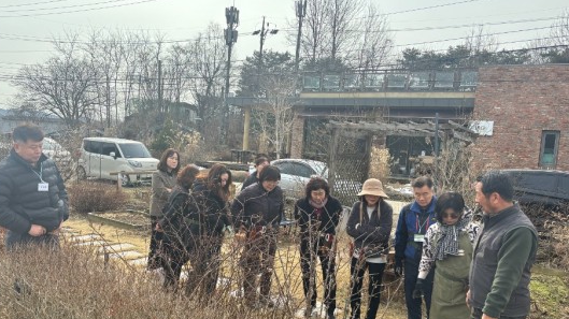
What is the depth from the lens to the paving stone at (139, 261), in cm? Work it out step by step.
Edge pixels: (128, 262), (147, 261)
Real size parallel to the image plane ≈ 26.9 cm
Size in pixels = √((147 − 128)² + (262 − 261)²) = 19 px
Focal length ≈ 480 px
Depth = focal length × real size ÷ size in pixels = 480 × 26.9 ÷ 19 = 679.6 cm
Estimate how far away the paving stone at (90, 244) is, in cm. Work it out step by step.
Edge pixels: (74, 245), (106, 243)
Real size parallel to the image plane ≈ 28.5 cm
Size in pixels = √((106 − 74)² + (245 − 243)²) = 32 px
Depth = focal length × real size ÷ size in pixels = 480 × 28.5 ÷ 32 = 427.5 cm
